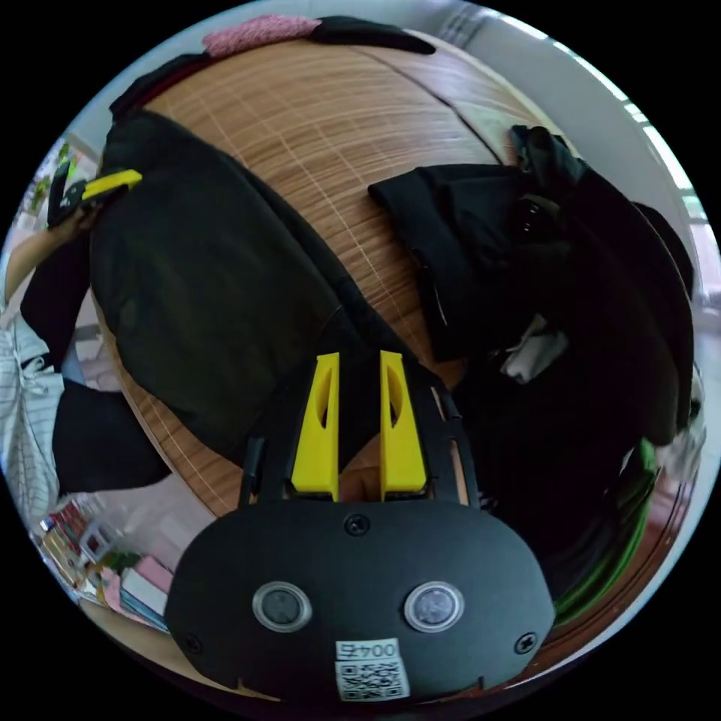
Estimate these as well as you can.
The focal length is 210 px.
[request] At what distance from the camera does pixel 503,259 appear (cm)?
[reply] 20.3 cm.
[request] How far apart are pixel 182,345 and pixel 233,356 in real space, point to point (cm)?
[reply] 5.7 cm.
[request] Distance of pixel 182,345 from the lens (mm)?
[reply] 158 mm.
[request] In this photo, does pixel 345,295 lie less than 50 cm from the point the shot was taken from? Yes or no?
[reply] Yes.
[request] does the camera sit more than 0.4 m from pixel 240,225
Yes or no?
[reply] No.
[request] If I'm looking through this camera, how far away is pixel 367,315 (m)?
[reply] 0.211 m.
